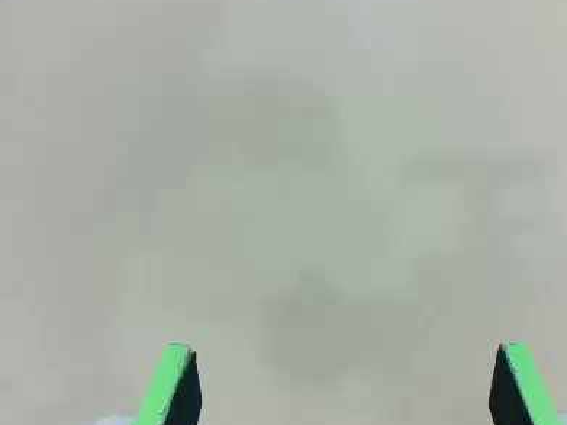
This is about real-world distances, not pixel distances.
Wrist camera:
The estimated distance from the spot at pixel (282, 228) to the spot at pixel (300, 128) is 5.3 centimetres.
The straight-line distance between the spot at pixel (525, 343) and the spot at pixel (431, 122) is 13.5 centimetres.
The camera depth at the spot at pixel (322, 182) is 26.9 centimetres.
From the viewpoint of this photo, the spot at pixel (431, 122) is 27.9 centimetres away.
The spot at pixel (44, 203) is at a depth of 25.4 centimetres.
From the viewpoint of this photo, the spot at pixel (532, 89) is 28.9 centimetres away.
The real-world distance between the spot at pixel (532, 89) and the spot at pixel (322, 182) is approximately 14.5 centimetres.
